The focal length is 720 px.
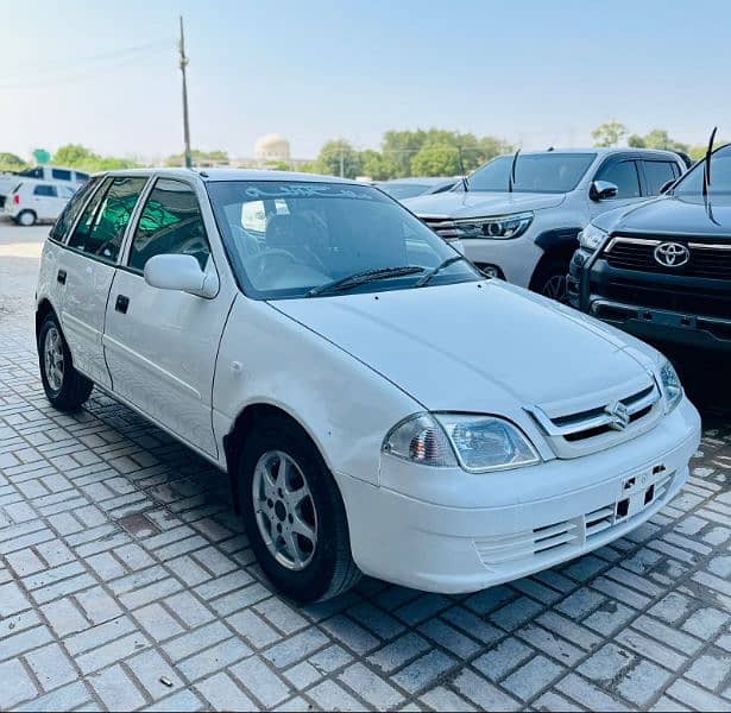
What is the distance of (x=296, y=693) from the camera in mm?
2355

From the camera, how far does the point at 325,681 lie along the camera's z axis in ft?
7.91

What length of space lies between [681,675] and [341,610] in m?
1.24

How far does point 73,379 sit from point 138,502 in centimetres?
151

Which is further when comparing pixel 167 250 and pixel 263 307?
pixel 167 250

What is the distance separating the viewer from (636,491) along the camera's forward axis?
2.67 meters

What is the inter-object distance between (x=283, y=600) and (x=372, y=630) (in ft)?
1.32

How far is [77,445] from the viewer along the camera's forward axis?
456cm

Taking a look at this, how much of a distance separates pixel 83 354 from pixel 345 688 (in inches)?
115

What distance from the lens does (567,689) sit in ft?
7.79

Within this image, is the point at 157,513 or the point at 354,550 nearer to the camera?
the point at 354,550

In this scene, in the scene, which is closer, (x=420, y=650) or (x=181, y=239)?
(x=420, y=650)

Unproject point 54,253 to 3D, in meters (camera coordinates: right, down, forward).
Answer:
(-2.14, -0.71, 4.94)

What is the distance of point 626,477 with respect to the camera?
2.60 metres

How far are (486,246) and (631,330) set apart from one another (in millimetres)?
2383

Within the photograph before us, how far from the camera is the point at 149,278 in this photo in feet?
10.6

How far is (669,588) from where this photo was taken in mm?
2971

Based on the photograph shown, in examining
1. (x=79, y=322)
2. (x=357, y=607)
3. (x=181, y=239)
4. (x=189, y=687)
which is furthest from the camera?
(x=79, y=322)

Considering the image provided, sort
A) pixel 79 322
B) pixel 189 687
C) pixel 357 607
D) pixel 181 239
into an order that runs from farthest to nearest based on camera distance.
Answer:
pixel 79 322 > pixel 181 239 > pixel 357 607 > pixel 189 687

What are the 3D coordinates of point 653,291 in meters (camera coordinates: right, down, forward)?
(1.89, -0.43, 4.74)

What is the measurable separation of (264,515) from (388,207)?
192 cm

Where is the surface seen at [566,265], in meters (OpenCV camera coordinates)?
(1.99, -0.90, 7.12)

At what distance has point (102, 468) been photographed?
419 centimetres
